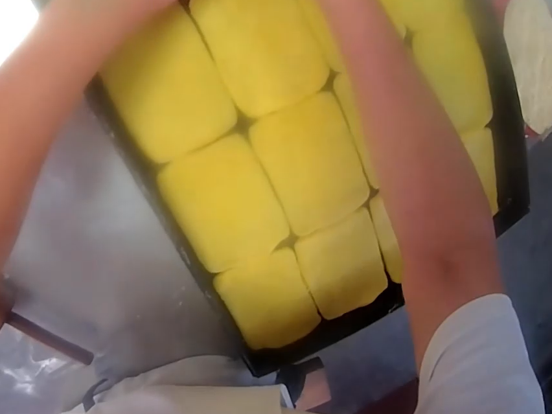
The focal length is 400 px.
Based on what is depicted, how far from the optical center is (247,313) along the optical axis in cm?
44.6

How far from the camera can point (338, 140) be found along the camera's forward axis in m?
0.391

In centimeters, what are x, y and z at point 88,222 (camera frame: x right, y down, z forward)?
(-19.5, 2.0, 38.7)

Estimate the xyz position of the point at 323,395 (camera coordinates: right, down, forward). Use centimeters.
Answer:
(13.7, 43.1, 85.1)

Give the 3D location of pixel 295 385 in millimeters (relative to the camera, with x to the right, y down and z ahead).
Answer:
(64, 371, 779)

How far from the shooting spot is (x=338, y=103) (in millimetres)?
382

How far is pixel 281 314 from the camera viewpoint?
18.07 inches

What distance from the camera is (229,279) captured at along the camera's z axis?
42.5 centimetres

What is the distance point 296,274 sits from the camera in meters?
0.445

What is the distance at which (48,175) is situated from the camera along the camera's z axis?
36.1cm

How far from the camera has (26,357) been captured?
1.396 feet

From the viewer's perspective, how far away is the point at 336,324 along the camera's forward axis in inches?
18.84
